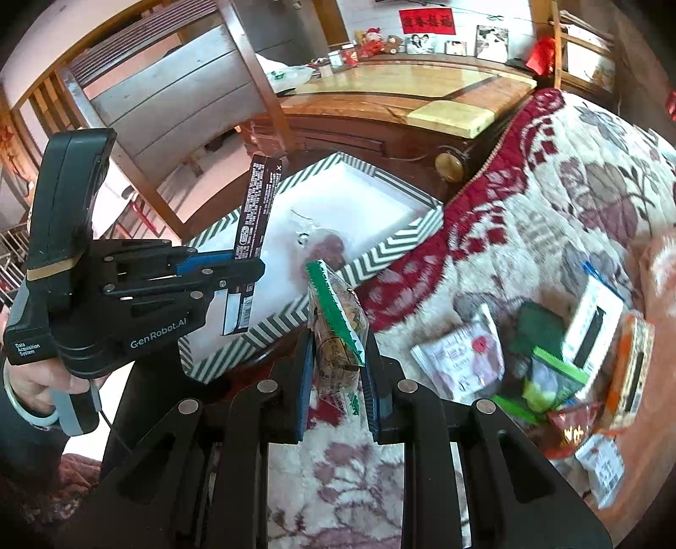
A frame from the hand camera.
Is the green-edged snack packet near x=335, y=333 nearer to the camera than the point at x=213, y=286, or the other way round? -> The green-edged snack packet near x=335, y=333
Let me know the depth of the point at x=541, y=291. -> 212mm
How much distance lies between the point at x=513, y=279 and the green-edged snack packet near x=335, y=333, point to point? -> 231mm
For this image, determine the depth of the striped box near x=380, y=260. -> 258mm
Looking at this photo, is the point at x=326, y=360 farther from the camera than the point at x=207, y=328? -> No
